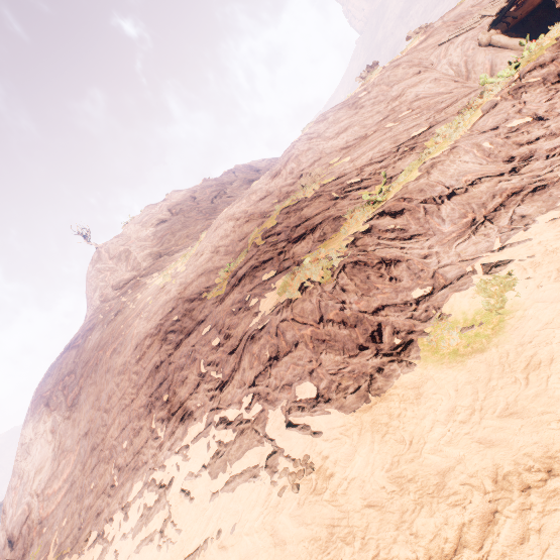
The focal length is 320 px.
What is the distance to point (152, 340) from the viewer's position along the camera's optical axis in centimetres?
1445

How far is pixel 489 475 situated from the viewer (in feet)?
9.23

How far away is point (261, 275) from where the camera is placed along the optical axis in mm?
9993

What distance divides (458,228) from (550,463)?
445cm

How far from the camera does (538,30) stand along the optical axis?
49.2 ft

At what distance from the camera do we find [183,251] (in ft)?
86.9

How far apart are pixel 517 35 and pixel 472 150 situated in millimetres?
10625

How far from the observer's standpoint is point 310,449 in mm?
4878

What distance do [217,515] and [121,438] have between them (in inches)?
362

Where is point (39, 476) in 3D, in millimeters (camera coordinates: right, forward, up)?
(-14750, 19623, -12022)

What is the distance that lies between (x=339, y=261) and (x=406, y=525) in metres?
4.60

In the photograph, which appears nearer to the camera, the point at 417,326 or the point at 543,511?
the point at 543,511

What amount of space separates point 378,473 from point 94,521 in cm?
1158

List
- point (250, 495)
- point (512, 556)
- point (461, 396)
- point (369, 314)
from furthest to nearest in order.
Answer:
point (369, 314) → point (250, 495) → point (461, 396) → point (512, 556)

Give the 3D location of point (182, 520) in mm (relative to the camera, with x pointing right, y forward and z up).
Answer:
(-1786, 5923, -4338)

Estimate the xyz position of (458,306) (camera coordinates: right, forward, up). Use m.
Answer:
(2.69, 5.00, -0.39)

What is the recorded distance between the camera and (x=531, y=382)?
3.31 meters

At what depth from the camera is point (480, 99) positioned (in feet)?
25.3

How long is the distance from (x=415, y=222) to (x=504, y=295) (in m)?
2.50

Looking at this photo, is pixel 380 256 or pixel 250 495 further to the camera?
pixel 380 256

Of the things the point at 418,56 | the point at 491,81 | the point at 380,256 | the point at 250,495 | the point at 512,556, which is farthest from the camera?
the point at 418,56

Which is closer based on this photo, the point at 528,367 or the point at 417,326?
the point at 528,367

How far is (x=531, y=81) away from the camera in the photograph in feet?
22.4
